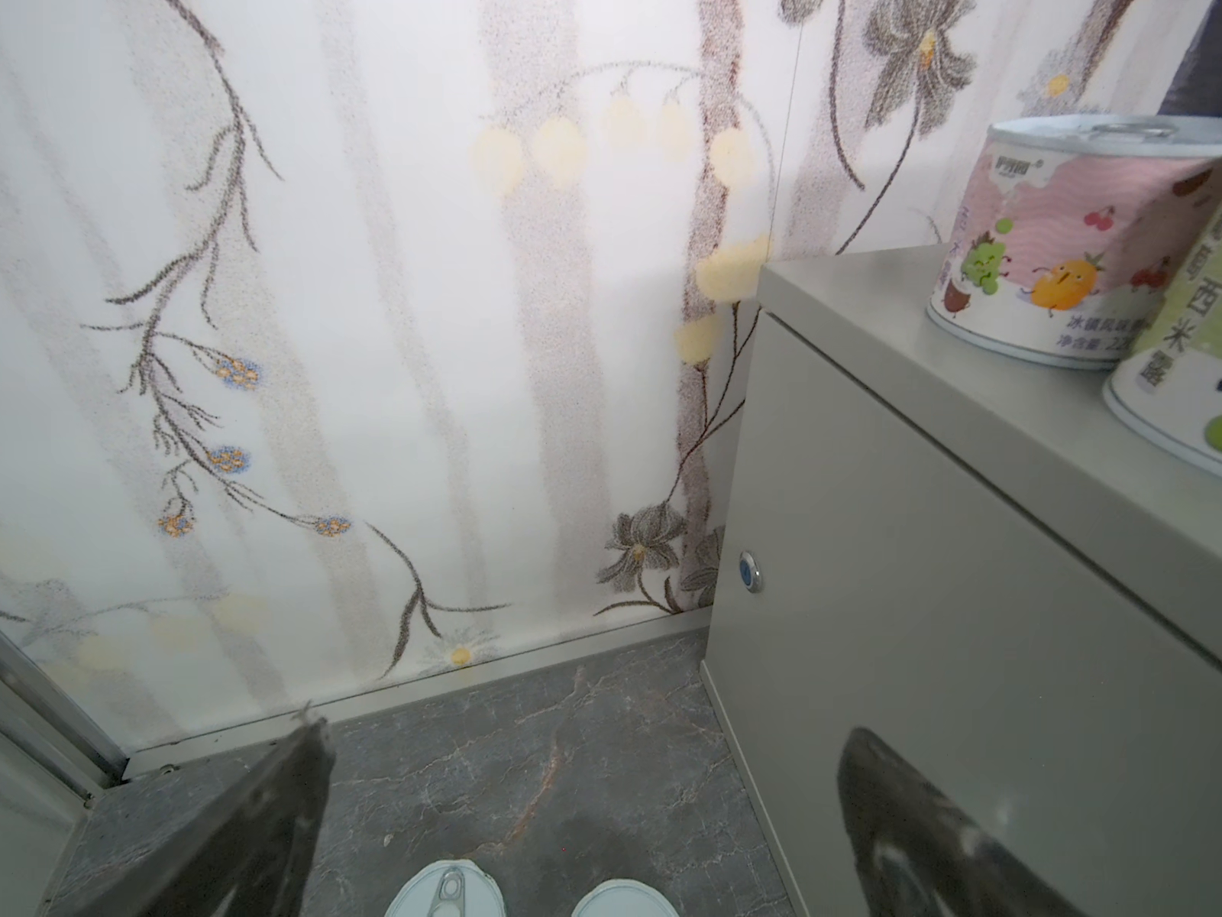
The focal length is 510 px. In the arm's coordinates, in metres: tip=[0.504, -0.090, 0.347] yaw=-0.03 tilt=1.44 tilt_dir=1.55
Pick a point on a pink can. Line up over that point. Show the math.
Pink can: at (1091, 199)
Spot straight below the gripper: below the image
Error right in the image ≈ 0.157 m
Error up in the image ≈ 0.114 m
Image right, in the arm's axes = (cos(yaw), sin(yaw)) = (cos(-0.03), sin(-0.03)) = (1.000, -0.030)
Image up, in the arm's axes = (-sin(yaw), cos(yaw)) = (0.030, 1.000)
Move = error right × image right + error up × image up = 0.157 × (1.000, -0.030) + 0.114 × (0.030, 1.000) = (0.160, 0.109) m
New position = tip + move = (0.504, -0.090) + (0.160, 0.109) = (0.664, 0.019) m
Distance to move = √(0.160² + 0.109²) = 0.194 m
Lined up before moving (within 0.02 m)? 0.194 ≥ 0.02, so no
